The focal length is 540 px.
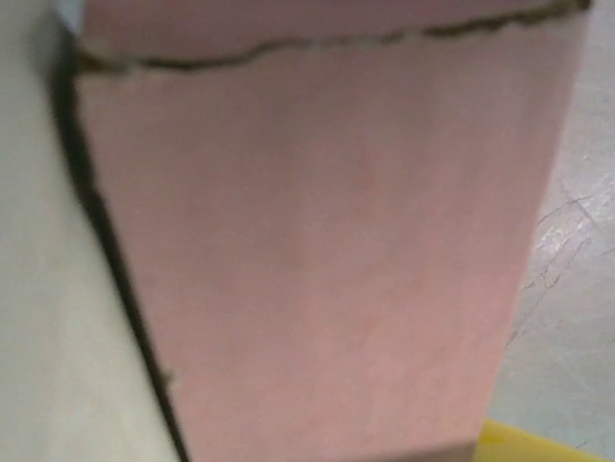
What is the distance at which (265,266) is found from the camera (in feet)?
0.16

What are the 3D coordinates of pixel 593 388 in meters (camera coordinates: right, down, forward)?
(0.119, 0.065, 0.216)

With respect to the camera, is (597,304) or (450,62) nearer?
(450,62)

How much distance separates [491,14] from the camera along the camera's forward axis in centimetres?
4.2

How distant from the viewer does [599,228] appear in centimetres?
17.2

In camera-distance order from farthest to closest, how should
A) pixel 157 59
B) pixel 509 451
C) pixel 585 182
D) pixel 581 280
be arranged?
pixel 581 280
pixel 585 182
pixel 509 451
pixel 157 59

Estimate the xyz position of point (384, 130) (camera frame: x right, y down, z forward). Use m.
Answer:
(0.006, -0.008, 0.045)

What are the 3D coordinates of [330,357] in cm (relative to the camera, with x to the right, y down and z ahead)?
(0.2, 1.3, 5.4)

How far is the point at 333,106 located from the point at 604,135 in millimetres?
141

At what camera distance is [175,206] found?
0.04 metres

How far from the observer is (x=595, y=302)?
7.49 inches

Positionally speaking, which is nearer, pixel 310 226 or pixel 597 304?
pixel 310 226

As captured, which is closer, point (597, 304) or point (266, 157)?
point (266, 157)

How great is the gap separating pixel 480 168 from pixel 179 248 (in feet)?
0.09

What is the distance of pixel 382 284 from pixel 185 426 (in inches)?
0.97

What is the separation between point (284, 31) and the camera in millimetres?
41

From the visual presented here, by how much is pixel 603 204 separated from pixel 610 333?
59mm

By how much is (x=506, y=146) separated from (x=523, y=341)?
0.19 metres

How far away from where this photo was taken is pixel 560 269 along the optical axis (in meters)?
0.19

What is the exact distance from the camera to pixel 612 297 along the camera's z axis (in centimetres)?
18.6

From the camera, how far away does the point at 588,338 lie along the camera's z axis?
0.661 feet

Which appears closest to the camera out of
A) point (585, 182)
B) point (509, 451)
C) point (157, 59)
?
point (157, 59)
